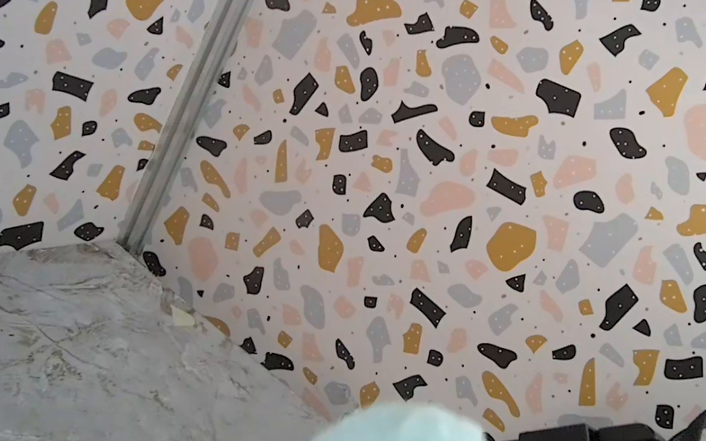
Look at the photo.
How far away does the surface at <82, 221> sit from the point where this was shot?
=> ~80.7 cm
I'd like the distance from the camera to the surface at <466, 93>.
=> ~70.8 cm
In terms of depth, which comes first from the camera: the surface at <472, 134> or the surface at <142, 226>?
=> the surface at <472, 134>
Which is nearest the camera out of the surface at <515, 35> and the surface at <237, 137>?
=> the surface at <515, 35>
Range to the surface at <367, 162>?
=> ~76.0 cm
I want to know how far the surface at <515, 35> is from the surface at <142, 226>.
=> ~59.9 cm
